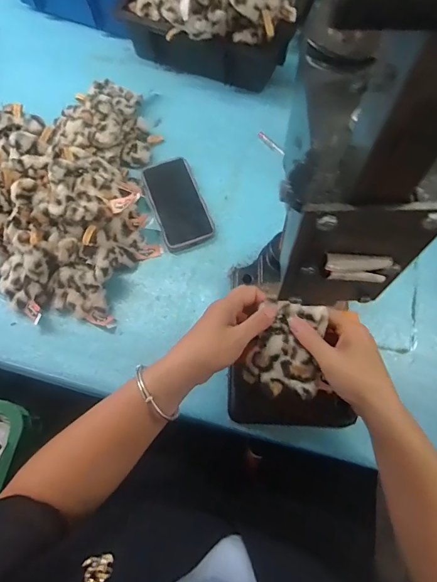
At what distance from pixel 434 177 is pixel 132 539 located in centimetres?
36.2

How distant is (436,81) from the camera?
0.13m

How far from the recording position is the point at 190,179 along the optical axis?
0.62m

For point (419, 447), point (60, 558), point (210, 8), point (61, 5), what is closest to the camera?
point (60, 558)

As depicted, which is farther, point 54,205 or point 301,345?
point 54,205

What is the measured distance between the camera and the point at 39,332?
1.794ft

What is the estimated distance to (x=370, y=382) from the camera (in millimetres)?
376

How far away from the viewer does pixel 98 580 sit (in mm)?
273

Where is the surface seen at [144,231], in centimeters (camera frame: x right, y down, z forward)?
(-11.8, -9.4, 58.8)

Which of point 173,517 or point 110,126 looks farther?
point 110,126

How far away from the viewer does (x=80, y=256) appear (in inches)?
20.54

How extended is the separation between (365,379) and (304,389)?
0.209 feet

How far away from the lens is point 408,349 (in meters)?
0.51

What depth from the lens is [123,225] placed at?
0.57m

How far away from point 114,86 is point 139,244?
34.3 cm

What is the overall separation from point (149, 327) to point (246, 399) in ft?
0.57

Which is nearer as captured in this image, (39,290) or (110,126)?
(39,290)

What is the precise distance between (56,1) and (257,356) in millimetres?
853

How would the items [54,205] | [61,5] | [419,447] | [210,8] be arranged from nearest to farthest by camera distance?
[419,447], [54,205], [210,8], [61,5]

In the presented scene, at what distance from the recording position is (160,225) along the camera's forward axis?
1.968 ft

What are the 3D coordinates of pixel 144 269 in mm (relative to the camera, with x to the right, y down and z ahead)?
(-114, -33, 574)

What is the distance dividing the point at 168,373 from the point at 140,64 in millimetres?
670

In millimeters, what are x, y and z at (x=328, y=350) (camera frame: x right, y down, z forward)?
(115, 63, 390)
